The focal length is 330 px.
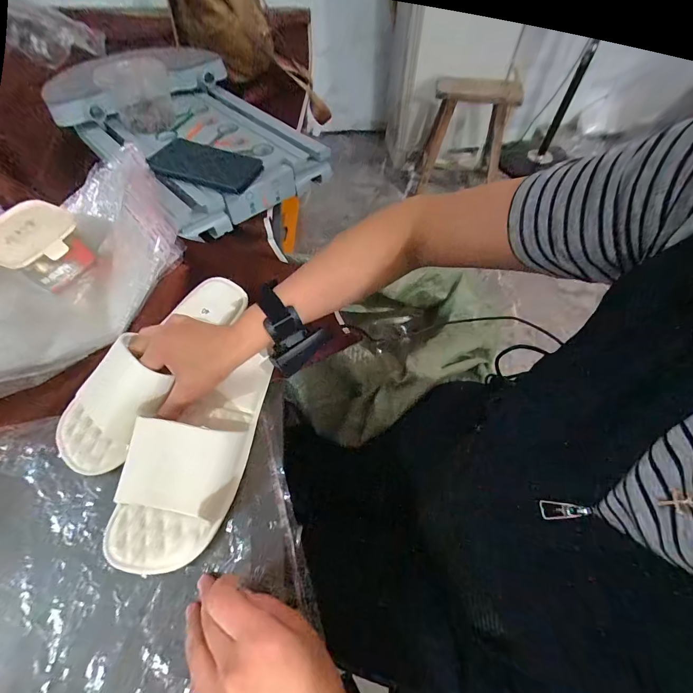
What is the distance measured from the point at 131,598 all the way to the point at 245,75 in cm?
113.6

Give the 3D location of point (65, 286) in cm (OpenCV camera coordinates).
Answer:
(-40.5, -8.7, 47.9)

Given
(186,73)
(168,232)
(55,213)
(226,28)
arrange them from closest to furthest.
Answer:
(168,232)
(55,213)
(186,73)
(226,28)

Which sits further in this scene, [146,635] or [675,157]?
[146,635]

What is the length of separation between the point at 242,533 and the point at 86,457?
0.597 ft

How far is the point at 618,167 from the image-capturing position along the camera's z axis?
0.712 feet

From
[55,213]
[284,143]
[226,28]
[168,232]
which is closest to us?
[168,232]

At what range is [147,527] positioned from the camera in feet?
1.03

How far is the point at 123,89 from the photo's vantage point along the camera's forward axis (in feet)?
1.92

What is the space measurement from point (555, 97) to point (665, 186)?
268.3 centimetres

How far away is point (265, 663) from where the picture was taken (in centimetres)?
22.0

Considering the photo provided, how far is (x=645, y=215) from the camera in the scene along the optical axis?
20.8 centimetres

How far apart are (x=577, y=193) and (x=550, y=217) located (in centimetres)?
2.2

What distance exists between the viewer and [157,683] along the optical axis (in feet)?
0.88

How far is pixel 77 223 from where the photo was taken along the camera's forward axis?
0.47 meters

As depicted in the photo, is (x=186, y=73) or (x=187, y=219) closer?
(x=187, y=219)

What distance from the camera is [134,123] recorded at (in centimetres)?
61.5

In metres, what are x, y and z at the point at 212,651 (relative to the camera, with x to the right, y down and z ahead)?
(-0.095, 0.217, 0.237)

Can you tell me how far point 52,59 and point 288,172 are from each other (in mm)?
979

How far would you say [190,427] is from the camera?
1.044ft

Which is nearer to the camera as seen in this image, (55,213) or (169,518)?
(169,518)

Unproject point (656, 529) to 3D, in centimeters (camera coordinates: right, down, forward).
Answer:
(18.1, 10.7, 19.4)

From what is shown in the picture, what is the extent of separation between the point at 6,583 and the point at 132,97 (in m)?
0.73
